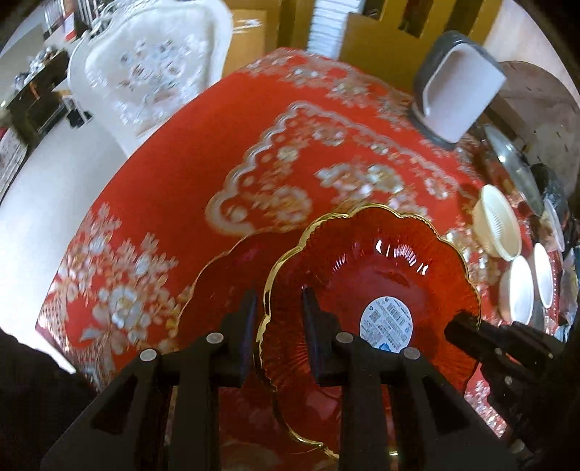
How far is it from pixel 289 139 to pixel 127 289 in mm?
292

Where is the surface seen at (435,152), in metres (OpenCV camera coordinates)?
(0.313, -0.170, 0.342)

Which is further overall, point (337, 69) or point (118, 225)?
point (337, 69)

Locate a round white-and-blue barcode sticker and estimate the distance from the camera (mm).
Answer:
(386, 322), 130 mm

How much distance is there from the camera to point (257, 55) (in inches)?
30.66

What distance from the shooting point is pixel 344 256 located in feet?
0.451

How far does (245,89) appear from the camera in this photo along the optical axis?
35.5 cm

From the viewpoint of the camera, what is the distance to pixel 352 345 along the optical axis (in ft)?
0.238

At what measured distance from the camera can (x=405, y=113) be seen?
383mm

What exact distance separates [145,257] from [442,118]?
54.5cm

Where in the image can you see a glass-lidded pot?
[515,167]

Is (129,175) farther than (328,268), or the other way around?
(129,175)

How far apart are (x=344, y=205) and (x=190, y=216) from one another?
18.6cm

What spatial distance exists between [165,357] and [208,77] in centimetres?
76.3

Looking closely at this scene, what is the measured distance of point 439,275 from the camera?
5.38 inches

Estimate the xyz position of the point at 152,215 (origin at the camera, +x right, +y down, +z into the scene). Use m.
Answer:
(-0.155, -0.027, 0.242)

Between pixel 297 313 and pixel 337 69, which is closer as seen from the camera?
pixel 297 313

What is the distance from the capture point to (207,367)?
0.063m

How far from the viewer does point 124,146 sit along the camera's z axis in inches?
21.78
